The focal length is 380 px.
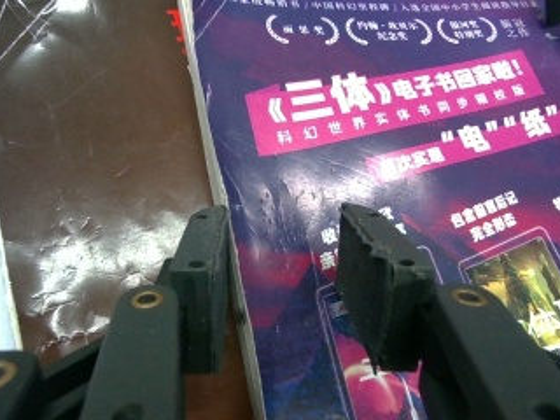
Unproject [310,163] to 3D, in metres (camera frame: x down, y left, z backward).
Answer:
(-0.014, -0.009, -0.112)

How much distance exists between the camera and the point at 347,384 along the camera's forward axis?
0.088m

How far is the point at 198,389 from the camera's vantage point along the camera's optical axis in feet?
0.316

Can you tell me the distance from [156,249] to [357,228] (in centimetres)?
5.7

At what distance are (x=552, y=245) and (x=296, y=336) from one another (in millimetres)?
95

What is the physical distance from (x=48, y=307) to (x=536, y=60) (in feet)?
0.674

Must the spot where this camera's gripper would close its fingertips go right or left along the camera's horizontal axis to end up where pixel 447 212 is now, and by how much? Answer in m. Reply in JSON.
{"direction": "right", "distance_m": 0.050}

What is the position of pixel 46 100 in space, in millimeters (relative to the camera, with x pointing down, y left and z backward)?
(-34, 73, -114)

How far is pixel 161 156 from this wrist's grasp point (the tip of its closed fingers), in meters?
0.046

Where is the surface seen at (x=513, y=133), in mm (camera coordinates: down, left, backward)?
(-28, -87, -147)

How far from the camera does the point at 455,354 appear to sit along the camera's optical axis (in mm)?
58

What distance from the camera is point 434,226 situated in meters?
0.115

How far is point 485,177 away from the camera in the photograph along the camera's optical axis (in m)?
0.133

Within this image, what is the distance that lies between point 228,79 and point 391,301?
0.083m

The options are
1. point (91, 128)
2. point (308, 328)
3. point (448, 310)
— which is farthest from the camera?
point (91, 128)

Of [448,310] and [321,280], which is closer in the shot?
[448,310]

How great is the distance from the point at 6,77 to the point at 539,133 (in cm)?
18.9

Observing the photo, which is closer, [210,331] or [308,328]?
[210,331]

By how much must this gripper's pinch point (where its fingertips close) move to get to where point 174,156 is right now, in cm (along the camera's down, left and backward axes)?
(-2.5, 3.5, -0.6)

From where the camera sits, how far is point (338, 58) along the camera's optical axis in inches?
5.41

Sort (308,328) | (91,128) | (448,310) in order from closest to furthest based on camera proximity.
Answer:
(448,310), (308,328), (91,128)

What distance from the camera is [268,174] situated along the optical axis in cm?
10.7

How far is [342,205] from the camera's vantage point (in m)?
0.094

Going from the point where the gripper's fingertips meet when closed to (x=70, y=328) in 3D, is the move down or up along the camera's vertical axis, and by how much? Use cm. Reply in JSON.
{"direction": "down", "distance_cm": 2.2}

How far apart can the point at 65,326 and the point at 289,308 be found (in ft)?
0.187

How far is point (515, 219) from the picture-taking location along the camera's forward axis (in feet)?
0.424

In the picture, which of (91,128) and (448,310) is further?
(91,128)
